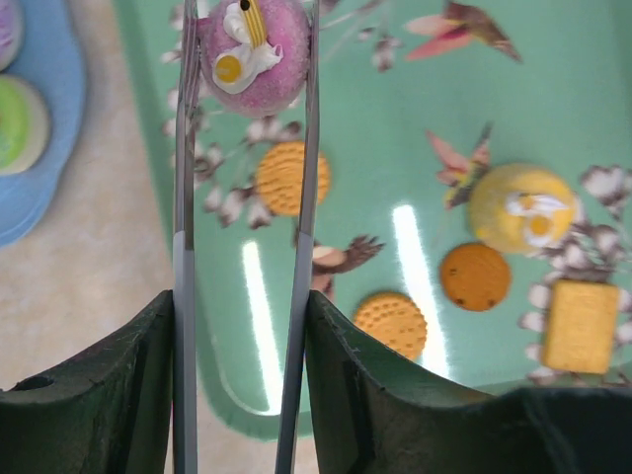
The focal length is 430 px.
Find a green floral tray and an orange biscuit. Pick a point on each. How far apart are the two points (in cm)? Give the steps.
Green floral tray: pixel (561, 79), depth ~ 25.6 cm
Orange biscuit: pixel (474, 266), depth ~ 26.7 cm
Gap in the image plane ~ 12.4 cm
Depth gap = 26.7 - 25.6 = 1.1 cm
Distance = sqrt(gap in the image plane**2 + depth gap**2) = sqrt(12.4**2 + 1.1**2) = 12.4 cm
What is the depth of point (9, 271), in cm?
33.4
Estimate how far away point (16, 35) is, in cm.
29.4
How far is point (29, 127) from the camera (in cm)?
29.1
